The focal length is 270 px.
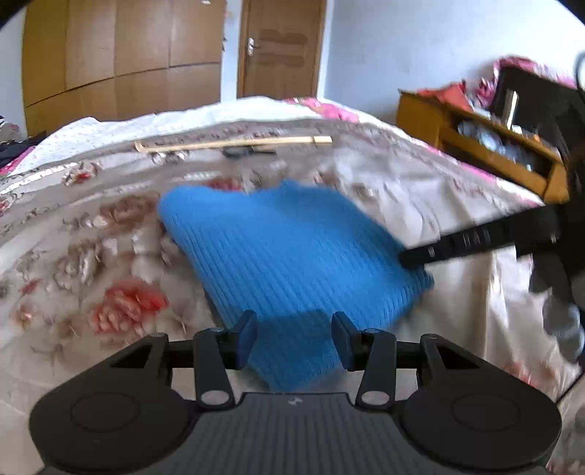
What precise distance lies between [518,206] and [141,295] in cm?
72.7

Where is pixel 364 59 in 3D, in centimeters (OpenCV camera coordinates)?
(65.6, -182.7, 203.1)

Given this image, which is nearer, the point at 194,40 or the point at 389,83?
the point at 194,40

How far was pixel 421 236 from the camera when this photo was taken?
0.315m

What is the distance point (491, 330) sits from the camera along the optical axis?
0.198 meters

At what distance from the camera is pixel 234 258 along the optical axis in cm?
20.1

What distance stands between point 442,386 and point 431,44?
227.9 centimetres

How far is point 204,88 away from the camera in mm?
1769

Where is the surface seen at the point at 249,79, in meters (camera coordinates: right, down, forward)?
(-0.461, -1.747, 2.313)

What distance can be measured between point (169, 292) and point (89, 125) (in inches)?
37.85

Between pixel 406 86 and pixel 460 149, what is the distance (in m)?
1.066

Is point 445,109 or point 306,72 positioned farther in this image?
point 306,72

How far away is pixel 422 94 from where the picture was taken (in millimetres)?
1299

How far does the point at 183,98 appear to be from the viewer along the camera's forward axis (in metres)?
1.735

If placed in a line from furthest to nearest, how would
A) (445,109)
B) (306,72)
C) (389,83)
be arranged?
(306,72)
(389,83)
(445,109)

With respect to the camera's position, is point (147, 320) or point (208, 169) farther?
point (208, 169)

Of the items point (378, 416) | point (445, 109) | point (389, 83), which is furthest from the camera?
point (389, 83)

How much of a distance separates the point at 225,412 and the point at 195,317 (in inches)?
6.52

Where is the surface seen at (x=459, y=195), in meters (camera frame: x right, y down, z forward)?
(0.298, -0.105, 0.423)

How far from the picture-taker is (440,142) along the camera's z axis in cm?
118.9

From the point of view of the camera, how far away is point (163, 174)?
0.444m

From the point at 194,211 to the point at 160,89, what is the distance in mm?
2021

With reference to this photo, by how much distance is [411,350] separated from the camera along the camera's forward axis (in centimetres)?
9.1
